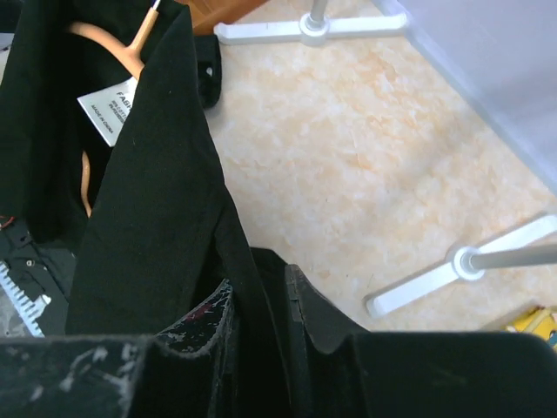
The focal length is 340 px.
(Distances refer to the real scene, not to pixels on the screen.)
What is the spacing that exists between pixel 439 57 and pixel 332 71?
0.716 feet

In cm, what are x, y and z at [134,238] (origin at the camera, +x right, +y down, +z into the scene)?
(-6.4, 1.2, 15.2)

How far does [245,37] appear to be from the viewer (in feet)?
2.08

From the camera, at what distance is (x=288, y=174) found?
597mm

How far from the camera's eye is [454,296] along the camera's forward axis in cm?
56.7

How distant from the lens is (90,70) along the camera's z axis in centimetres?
17.8

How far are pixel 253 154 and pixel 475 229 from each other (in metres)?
0.41

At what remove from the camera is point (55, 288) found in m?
0.53

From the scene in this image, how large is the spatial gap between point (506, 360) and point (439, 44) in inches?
30.69

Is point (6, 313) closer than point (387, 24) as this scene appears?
Yes

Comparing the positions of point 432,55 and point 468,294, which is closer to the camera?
point 468,294

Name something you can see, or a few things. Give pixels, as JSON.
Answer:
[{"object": "hanger", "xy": [103, 41]}]

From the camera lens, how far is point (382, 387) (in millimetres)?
30

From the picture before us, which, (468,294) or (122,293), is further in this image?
(468,294)

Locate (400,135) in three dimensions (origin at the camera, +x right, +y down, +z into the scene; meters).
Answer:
(0.226, -0.141, 0.627)

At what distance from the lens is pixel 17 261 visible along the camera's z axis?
531 millimetres

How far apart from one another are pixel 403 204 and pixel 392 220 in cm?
3.6

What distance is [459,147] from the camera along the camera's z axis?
62.8 centimetres
